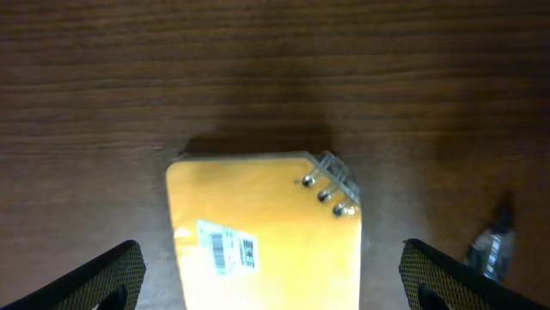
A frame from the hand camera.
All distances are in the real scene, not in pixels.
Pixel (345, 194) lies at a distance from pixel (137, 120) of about 9.5 cm.
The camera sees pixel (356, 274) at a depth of 12.0 cm.
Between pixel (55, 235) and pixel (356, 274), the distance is 15.1 cm.
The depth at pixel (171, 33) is 11.3 cm.
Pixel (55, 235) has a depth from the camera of 14.2 cm.
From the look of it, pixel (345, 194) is 11.1 cm from the camera.
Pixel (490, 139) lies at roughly 11.8 cm from the camera.
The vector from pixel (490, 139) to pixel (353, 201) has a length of 6.7 cm.
